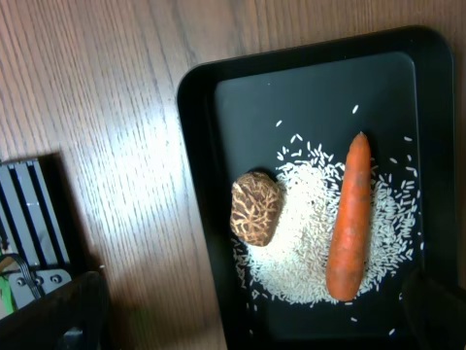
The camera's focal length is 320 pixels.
Input: To tow the carrot toward the nearer side edge of the picture, do you pull it right?
a. no
b. yes
Output: b
Input: With pixel x increasing to the right, is the carrot's x-coordinate minus the image centre's x negative or positive?
a. positive
b. negative
Output: a
